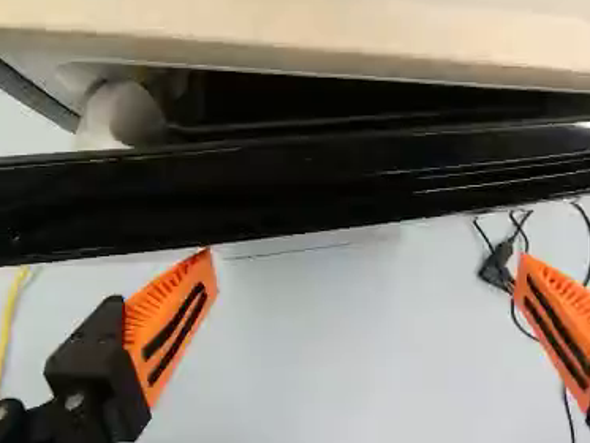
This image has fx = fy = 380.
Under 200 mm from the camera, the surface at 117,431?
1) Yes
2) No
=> 1)
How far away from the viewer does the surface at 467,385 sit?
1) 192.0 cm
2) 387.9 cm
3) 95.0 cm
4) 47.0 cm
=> 3)
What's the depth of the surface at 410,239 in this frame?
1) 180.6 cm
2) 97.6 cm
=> 2)
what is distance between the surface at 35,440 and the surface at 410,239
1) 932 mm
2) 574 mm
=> 1)
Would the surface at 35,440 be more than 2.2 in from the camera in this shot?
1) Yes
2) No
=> 1)
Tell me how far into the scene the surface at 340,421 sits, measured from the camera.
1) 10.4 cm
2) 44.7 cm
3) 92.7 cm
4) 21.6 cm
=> 3)
